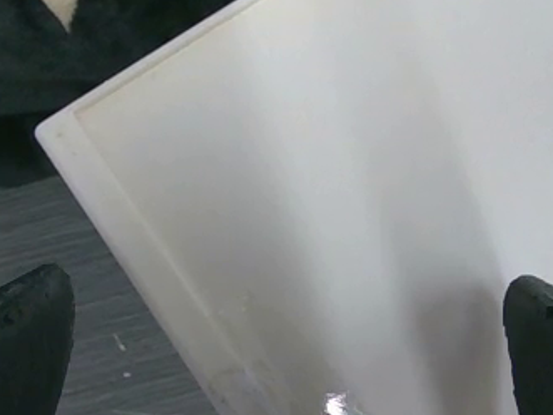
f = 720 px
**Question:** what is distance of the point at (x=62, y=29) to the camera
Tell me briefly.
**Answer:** The depth of the point at (x=62, y=29) is 30.9 cm.

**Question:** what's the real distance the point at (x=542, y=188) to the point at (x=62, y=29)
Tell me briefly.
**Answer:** The straight-line distance between the point at (x=542, y=188) and the point at (x=62, y=29) is 22.3 cm.

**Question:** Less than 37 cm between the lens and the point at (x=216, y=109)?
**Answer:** Yes

